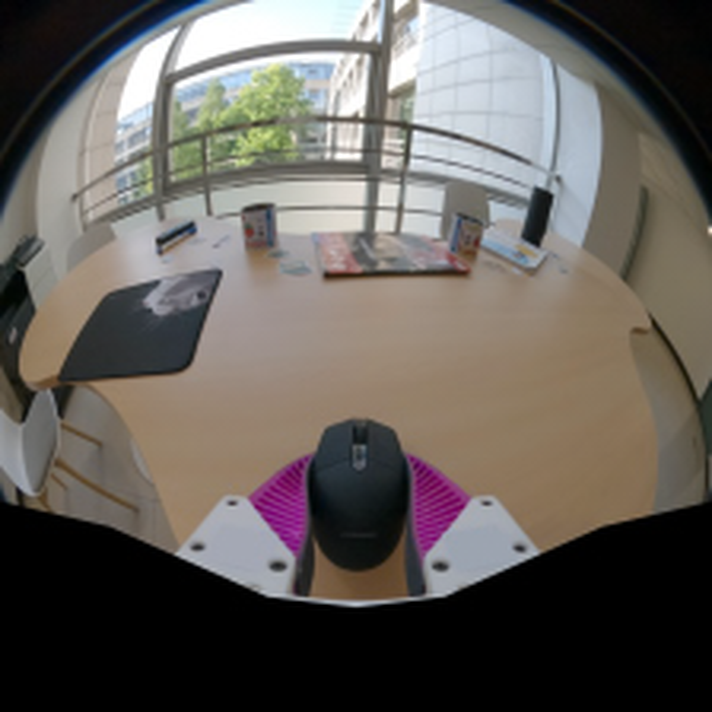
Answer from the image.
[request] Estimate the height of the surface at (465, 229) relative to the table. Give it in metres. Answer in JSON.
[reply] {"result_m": 0.063}
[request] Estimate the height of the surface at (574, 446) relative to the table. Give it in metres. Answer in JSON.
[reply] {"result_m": 0.000}
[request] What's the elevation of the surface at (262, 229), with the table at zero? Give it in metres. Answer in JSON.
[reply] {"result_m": 0.044}
